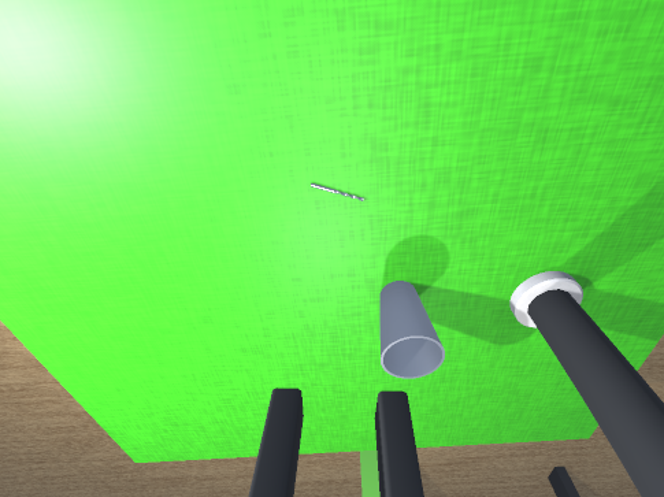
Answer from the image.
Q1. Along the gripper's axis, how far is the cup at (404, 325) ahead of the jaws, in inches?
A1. 7.7 inches.

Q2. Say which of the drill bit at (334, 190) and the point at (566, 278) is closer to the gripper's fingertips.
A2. The drill bit at (334, 190).

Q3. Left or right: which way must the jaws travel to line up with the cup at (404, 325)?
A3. Right.

